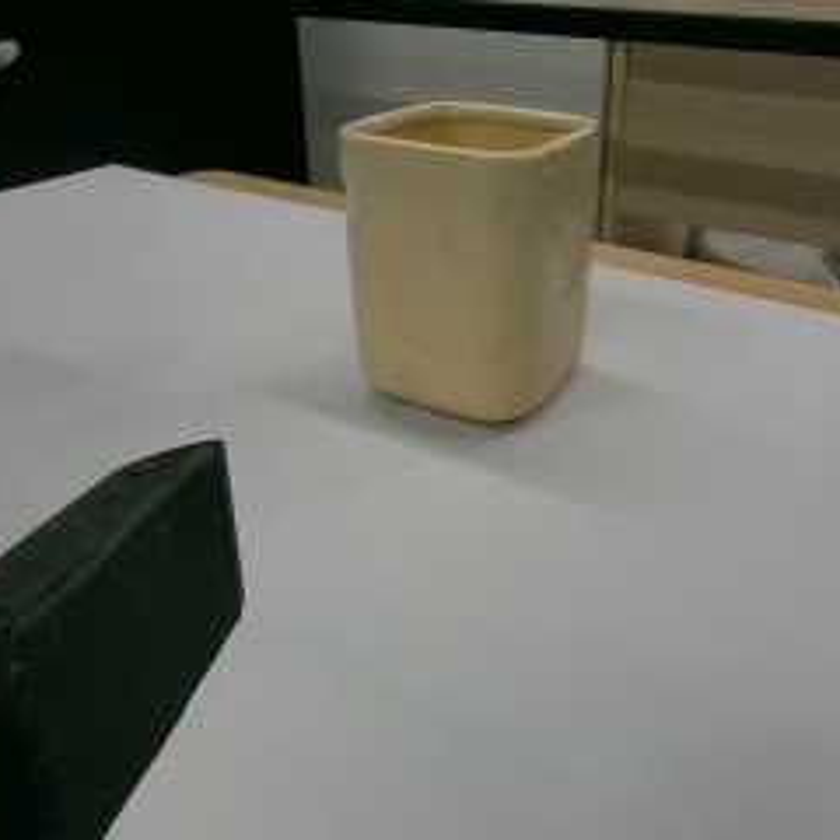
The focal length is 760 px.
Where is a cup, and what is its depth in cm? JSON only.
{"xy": [470, 173], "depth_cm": 25.1}
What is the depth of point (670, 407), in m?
0.328
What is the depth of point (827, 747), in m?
0.187
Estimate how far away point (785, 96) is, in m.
1.325
